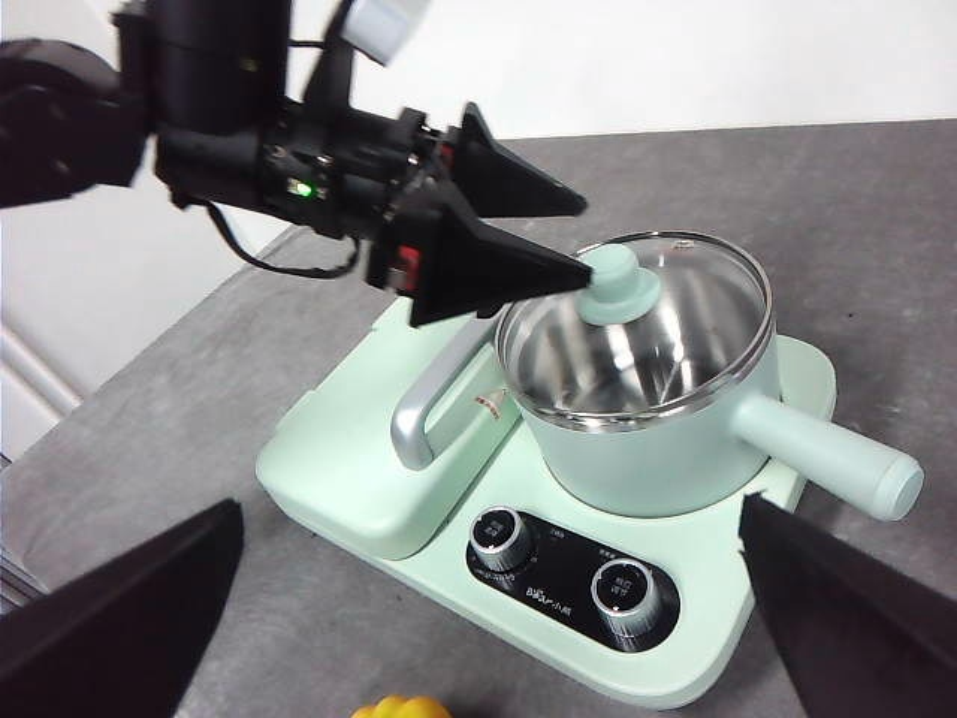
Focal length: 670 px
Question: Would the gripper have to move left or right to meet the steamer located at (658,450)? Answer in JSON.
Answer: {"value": "right"}

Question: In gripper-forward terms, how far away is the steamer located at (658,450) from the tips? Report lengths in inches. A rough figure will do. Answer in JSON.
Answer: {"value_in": 8}

